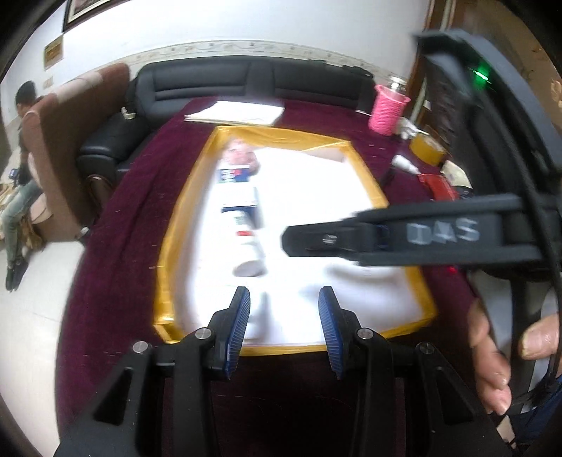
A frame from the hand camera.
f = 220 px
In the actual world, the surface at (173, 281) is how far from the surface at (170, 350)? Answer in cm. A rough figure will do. It's about 9 cm.
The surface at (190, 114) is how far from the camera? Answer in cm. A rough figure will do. Close to 41 cm.
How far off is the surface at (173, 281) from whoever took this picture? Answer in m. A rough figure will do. About 0.15 m from the camera.
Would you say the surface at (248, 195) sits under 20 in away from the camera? Yes
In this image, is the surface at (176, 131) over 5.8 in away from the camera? Yes
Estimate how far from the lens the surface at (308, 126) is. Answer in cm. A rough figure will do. Estimated at 44 cm.
